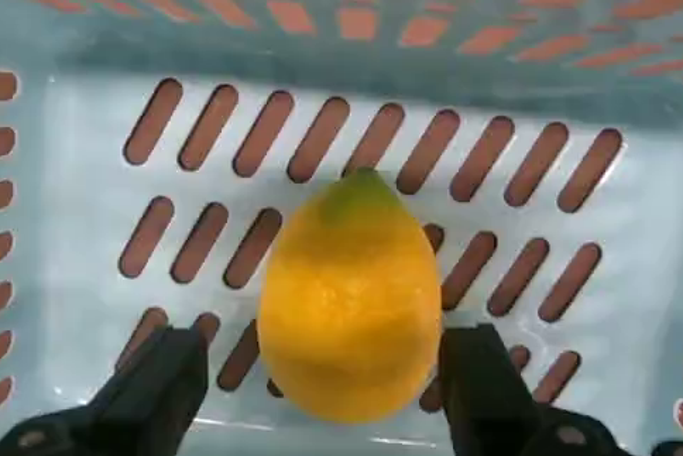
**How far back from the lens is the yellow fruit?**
It's 167 mm away.

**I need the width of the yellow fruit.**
Looks like 60 mm.

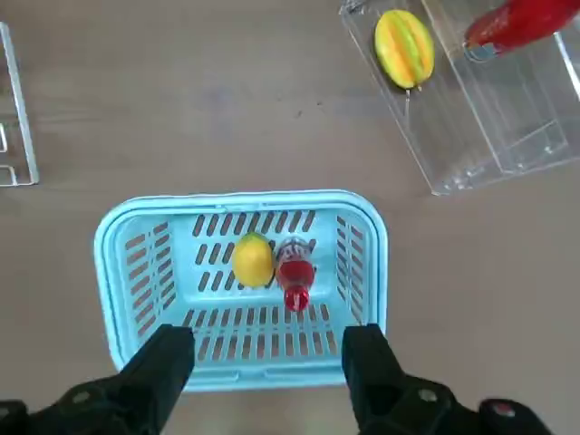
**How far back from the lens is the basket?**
It's 531 mm away.

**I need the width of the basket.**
Looks like 320 mm.

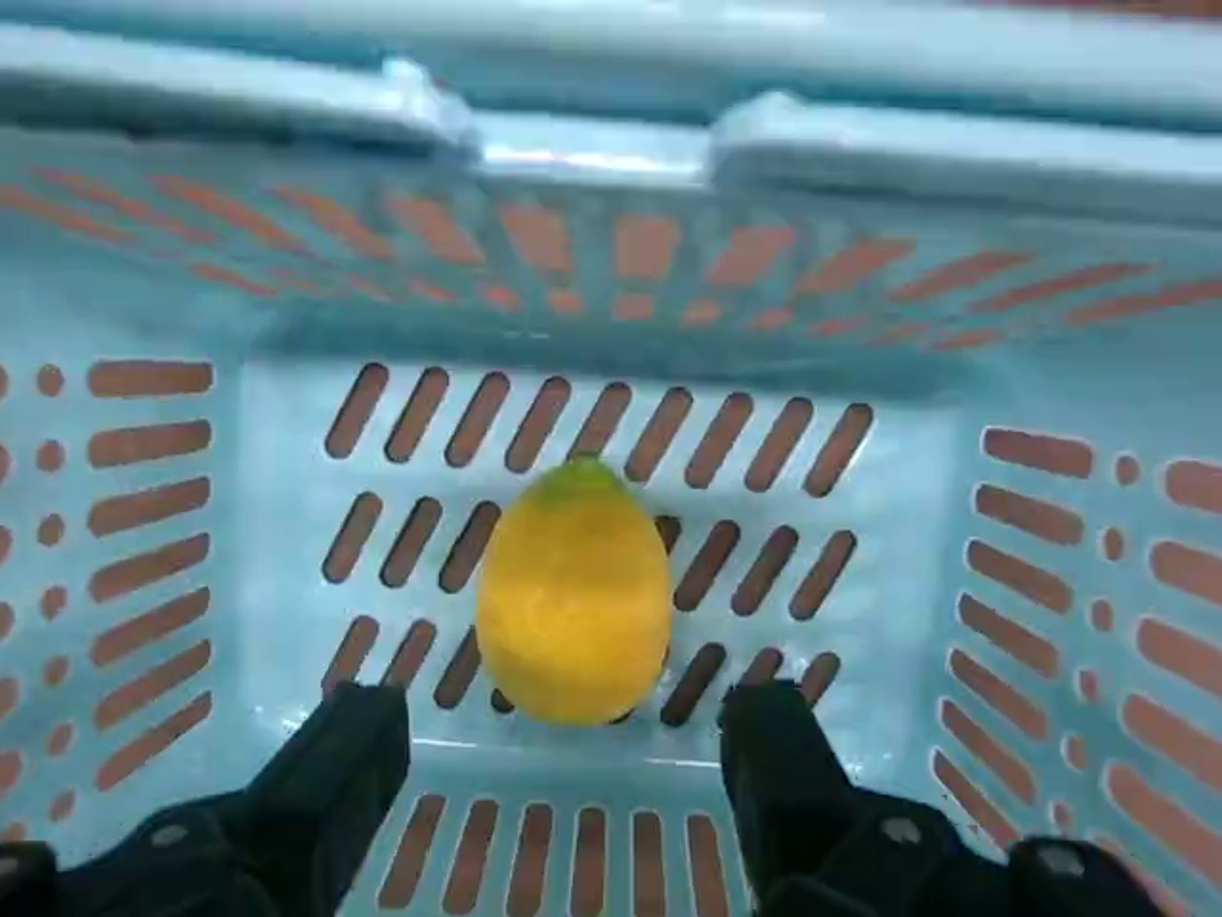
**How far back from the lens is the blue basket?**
It's 246 mm away.

